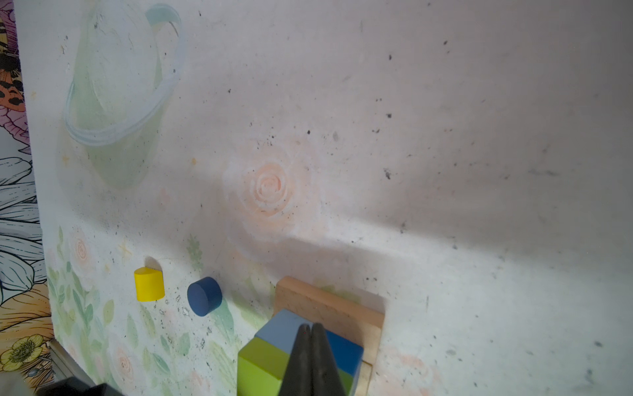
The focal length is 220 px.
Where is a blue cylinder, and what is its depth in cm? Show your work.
Position in the image: (203, 292)
Endpoints: (189, 304), (219, 288)
Apparent size = √((219 - 189)² + (304 - 288)²) = 34 px
Actual size ≈ 3.1 cm
Distance from the camera = focal length × actual size / apparent size = 220 × 3.1 / 34 = 20.1 cm
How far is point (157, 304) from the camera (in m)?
0.265
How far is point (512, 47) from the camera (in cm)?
10.0
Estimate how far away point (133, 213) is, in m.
0.265
